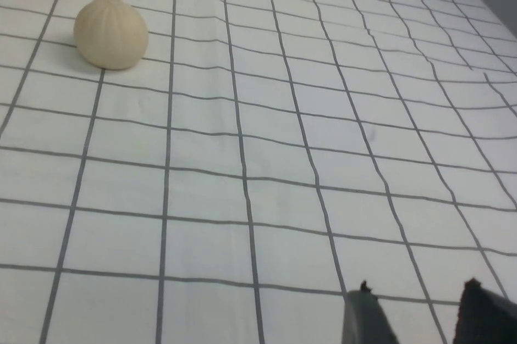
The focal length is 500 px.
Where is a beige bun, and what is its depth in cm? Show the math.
Pixel: (110, 34)
Edge pixels: (73, 35), (148, 35)
Apparent span = 148 - 73 = 75 px
Real span ≈ 5.1 cm
Distance = focal length × real span / apparent span = 500 × 5.1 / 75 = 34.0 cm
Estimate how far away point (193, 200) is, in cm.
28.5
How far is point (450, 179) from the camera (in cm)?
34.7
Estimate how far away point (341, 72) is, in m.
0.42
